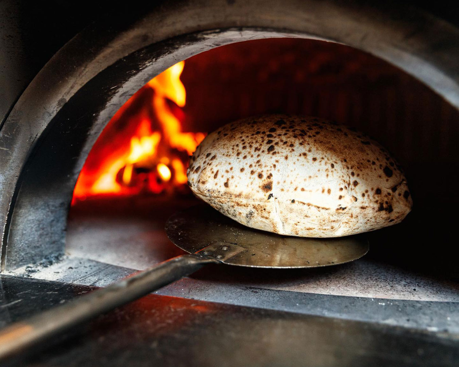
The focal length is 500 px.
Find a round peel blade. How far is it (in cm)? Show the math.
Position in the image: (256, 242)
Opposite edges: (166, 228), (364, 254)
Size in pixels = √((364 − 166)² + (254 − 228)²) = 200 px
Real size ≈ 19.9 cm
Distance from the camera = focal length × real size / size in pixels = 500 × 19.9 / 200 = 49.8 cm
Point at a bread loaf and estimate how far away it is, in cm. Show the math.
Position in the image: (300, 177)
Opposite edges: (191, 160), (410, 195)
Size in pixels = √((410 − 191)² + (195 − 160)²) = 222 px
Real size ≈ 21.6 cm
Distance from the camera = focal length × real size / size in pixels = 500 × 21.6 / 222 = 48.6 cm
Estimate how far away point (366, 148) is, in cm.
50.3
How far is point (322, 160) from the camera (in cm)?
48.0
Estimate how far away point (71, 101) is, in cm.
49.5
